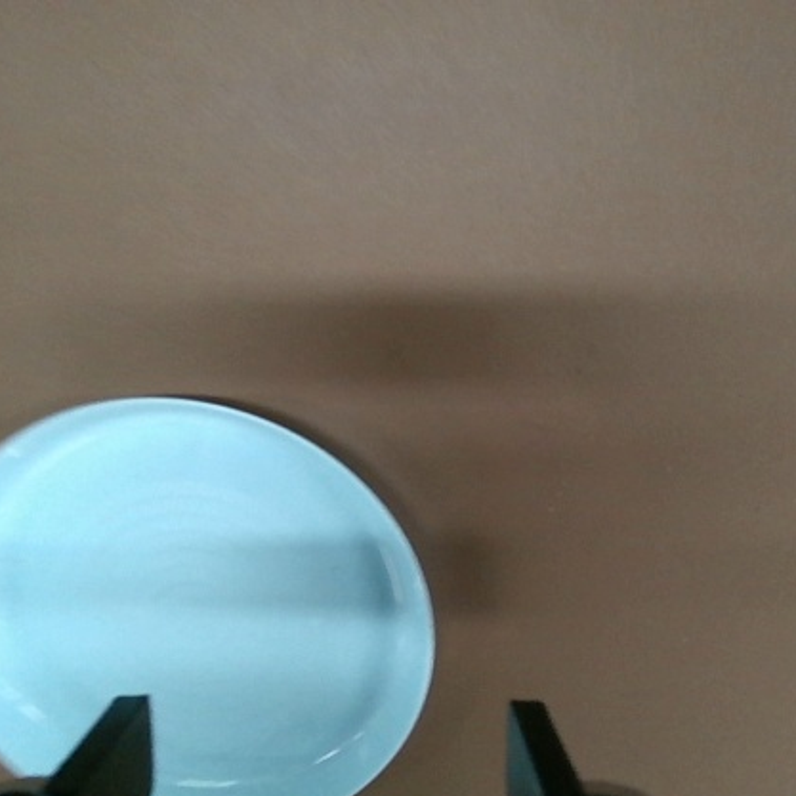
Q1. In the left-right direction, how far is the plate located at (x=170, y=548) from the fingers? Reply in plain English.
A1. In the left-right direction, the plate located at (x=170, y=548) is displaced from the claw by 67 mm to the left.

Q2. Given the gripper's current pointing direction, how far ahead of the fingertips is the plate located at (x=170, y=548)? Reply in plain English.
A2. Counting only the direction the gripper points, the plate located at (x=170, y=548) is ahead of the jaw tips by 111 mm.

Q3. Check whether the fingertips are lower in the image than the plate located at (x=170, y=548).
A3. Yes.

